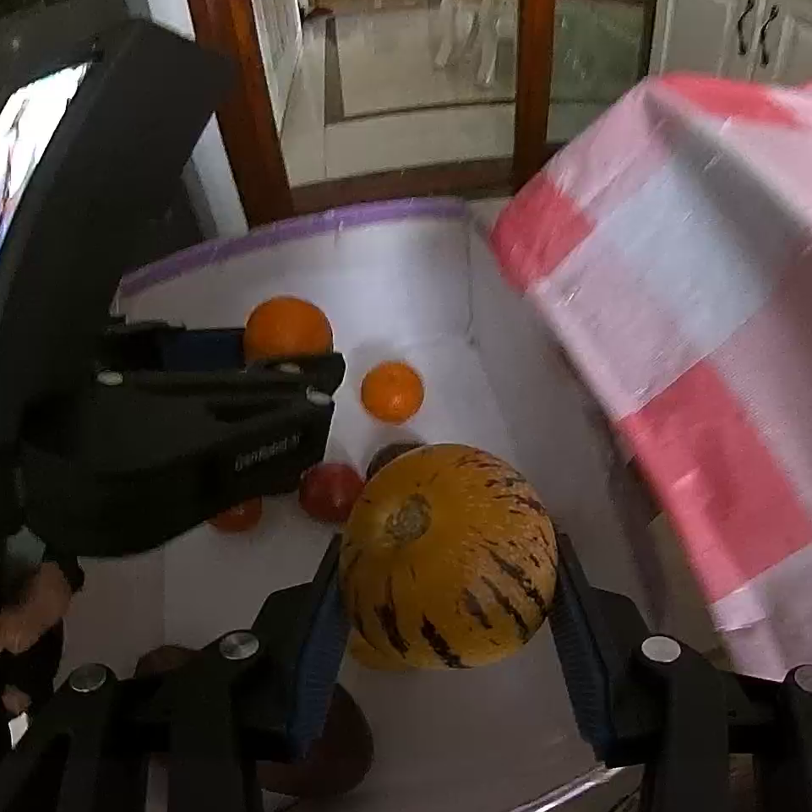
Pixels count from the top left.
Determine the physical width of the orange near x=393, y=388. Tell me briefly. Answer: 4.1 cm
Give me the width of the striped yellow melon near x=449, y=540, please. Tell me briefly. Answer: Maybe 4.3 cm.
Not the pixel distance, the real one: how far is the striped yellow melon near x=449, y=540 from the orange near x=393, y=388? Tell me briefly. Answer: Estimated: 24.3 cm.
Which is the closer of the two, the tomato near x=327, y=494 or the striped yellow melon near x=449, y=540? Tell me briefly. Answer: The striped yellow melon is closest.
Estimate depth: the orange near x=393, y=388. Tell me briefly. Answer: Approximately 33.1 cm.
